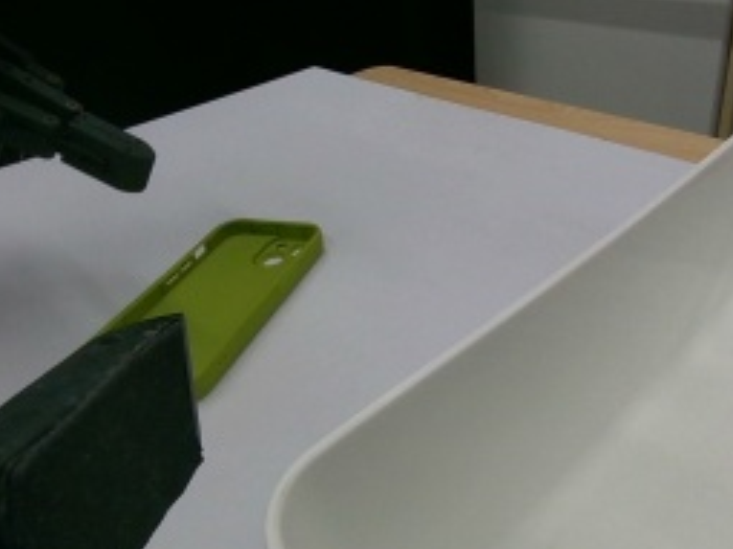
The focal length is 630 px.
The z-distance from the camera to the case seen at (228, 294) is 367 mm.
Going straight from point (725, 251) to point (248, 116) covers 492 mm.
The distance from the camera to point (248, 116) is 642 mm.
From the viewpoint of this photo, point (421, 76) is 732 mm away.
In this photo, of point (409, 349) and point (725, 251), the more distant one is point (409, 349).
